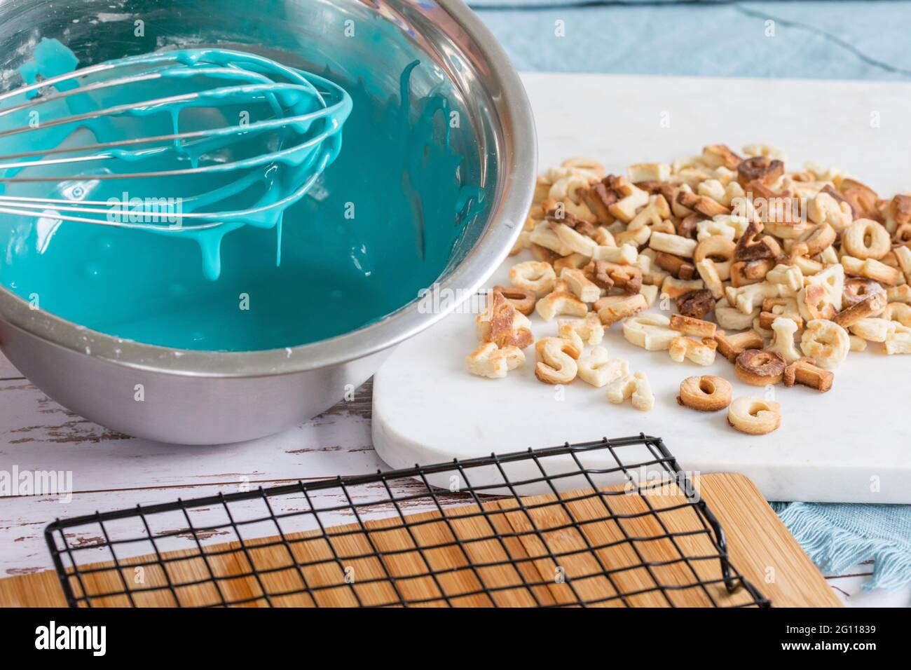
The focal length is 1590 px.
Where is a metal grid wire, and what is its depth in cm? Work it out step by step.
Location: (422, 539)
Edges: (55, 555), (717, 528)
Apparent size = sqrt((717 - 55)^2 + (555 - 528)^2) = 663 px
Physical size ≈ 25.0 cm
Distance = focal length * physical size / apparent size = 1590 * 25.0 / 663 = 60.0 cm
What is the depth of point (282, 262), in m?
0.725
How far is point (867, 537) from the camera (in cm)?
64.2
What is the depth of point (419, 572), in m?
0.594
